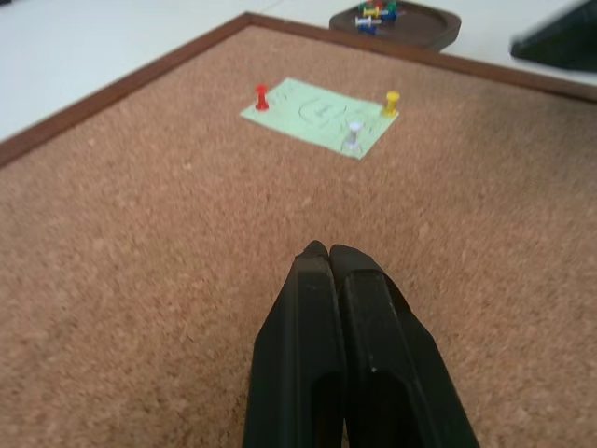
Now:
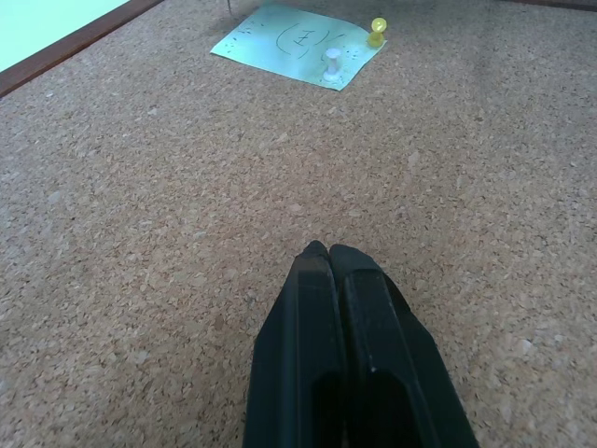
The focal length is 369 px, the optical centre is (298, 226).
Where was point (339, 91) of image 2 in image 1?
[357, 159]
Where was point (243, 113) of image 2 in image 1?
[271, 175]
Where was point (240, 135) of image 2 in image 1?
[268, 196]
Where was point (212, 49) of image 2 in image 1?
[241, 112]
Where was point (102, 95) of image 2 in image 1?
[140, 147]
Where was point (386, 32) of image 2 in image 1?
[399, 104]
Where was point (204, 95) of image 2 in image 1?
[235, 154]
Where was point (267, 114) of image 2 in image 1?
[292, 177]
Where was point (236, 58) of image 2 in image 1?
[263, 122]
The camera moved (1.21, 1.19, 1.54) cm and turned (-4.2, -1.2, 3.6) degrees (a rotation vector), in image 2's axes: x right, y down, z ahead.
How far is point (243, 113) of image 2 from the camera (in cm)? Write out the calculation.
Same point in image 1: (271, 175)
Lens distortion: small
Corrected for the turn = (271, 175) rotated by (4.2, 1.2, -3.6) degrees = (274, 149)
Parallax in y = 149 - 113 = 36 px
Pixels from centre = 149 - 226 = -77 px
Depth = (focal length * move down - pixels from centre * move ahead) / parallax = (369 * 1.19 - (-77) * 1.54) / 36 = (439.11 - (-118.58)) / 36 = 557.69 / 36 = 15.5 cm
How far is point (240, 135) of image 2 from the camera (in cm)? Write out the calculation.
Same point in image 1: (268, 196)
Lens distortion: small
Corrected for the turn = (268, 196) rotated by (4.2, 1.2, -3.6) degrees = (273, 170)
Parallax in y = 170 - 135 = 35 px
Pixels from centre = 170 - 226 = -56 px
Depth = (focal length * move down - pixels from centre * move ahead) / parallax = (369 * 1.19 - (-56) * 1.54) / 35 = (439.11 - (-86.24)) / 35 = 525.35 / 35 = 15.0 cm
